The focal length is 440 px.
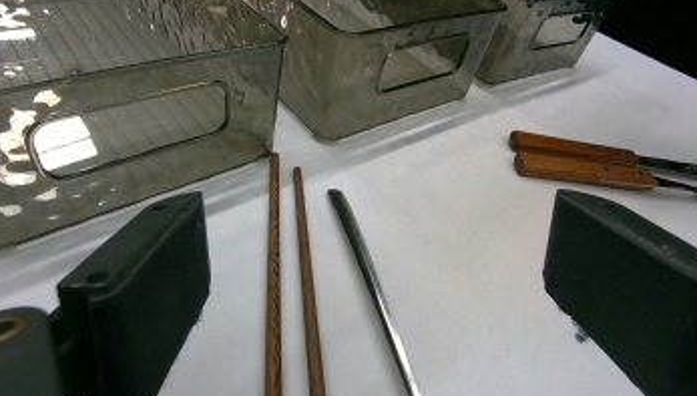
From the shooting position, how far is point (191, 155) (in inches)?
8.64

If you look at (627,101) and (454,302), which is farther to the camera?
(627,101)

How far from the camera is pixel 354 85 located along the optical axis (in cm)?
25.8

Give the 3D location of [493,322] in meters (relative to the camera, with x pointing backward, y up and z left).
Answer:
(-0.211, -0.060, -0.069)

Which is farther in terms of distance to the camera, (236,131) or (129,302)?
(236,131)

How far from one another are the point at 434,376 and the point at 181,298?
13.7cm

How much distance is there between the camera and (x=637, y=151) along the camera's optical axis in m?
0.35

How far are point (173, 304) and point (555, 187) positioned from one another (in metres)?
0.28

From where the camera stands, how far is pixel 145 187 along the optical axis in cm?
21.4

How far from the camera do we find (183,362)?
17.1 centimetres

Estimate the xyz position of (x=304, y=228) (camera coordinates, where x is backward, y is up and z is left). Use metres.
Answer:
(-0.227, -0.016, 0.023)

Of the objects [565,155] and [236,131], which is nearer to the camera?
[236,131]

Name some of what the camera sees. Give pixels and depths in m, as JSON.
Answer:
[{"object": "spoon handle", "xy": [370, 274], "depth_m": 0.214}, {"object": "chopsticks", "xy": [274, 274], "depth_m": 0.205}]

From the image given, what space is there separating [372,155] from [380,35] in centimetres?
7.7

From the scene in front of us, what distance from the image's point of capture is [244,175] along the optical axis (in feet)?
0.82

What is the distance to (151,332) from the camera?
0.07 m

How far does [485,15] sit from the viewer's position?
0.29 metres

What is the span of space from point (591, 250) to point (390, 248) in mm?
151
